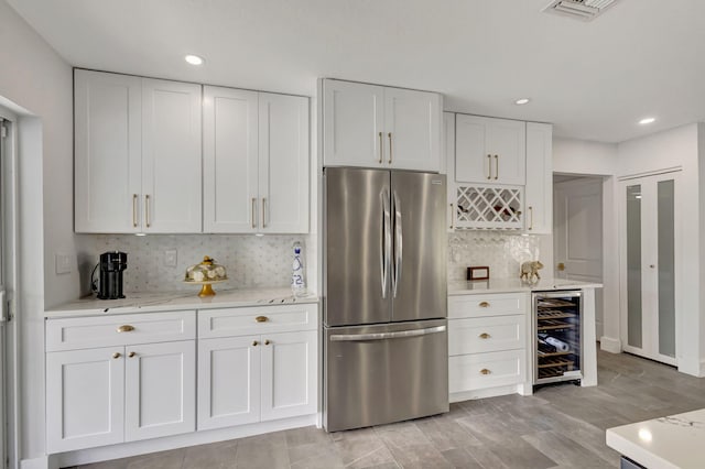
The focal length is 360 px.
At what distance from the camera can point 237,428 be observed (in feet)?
8.18

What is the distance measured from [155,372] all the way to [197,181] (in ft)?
4.35

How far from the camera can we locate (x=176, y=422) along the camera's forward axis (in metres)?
2.31

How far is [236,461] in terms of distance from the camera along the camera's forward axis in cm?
222

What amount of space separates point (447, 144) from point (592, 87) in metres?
1.13

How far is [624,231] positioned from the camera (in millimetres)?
4305

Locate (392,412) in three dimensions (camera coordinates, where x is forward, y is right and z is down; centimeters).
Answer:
(262, 29, 130)

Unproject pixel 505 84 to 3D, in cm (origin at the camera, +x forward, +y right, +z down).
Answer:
(268, 114, -112)

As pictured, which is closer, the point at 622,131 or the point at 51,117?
the point at 51,117

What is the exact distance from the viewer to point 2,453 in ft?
6.42

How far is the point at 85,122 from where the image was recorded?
7.93 ft

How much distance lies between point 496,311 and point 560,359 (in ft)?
3.23

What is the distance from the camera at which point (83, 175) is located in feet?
7.96

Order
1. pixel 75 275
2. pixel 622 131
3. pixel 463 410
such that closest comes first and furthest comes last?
pixel 75 275 < pixel 463 410 < pixel 622 131

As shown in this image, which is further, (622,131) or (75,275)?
(622,131)

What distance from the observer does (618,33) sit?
2.00 metres

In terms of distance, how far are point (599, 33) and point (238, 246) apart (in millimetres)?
2834

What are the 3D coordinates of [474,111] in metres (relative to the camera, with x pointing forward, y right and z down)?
(3.27, 1.11, -1.12)

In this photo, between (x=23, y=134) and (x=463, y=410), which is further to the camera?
(x=463, y=410)

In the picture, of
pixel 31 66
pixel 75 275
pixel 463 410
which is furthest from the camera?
pixel 463 410

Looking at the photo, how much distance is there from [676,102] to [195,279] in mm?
4210

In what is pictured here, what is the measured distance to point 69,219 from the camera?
2379mm

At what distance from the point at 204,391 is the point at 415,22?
8.44 ft
